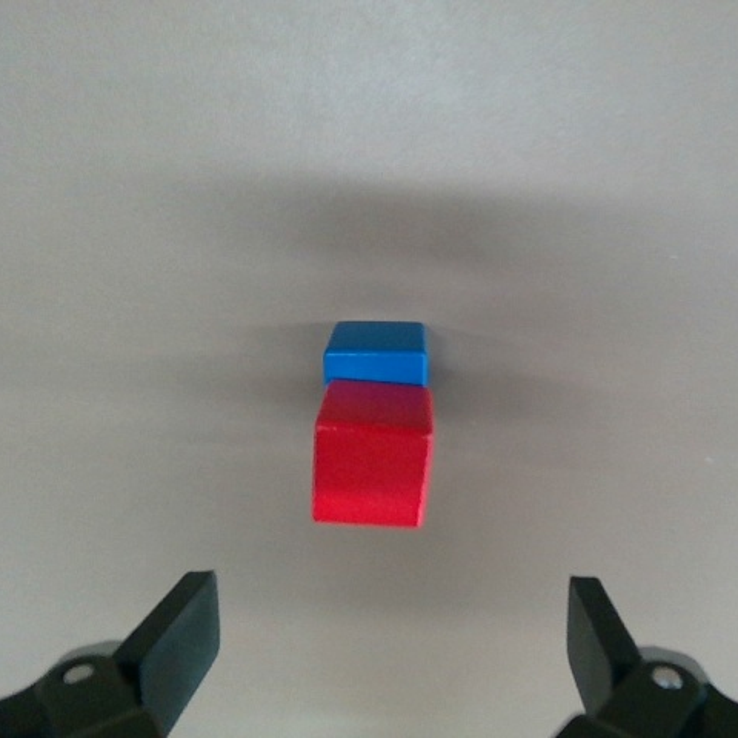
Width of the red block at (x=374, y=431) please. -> 48 millimetres.
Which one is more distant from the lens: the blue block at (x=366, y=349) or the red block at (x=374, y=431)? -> The blue block.
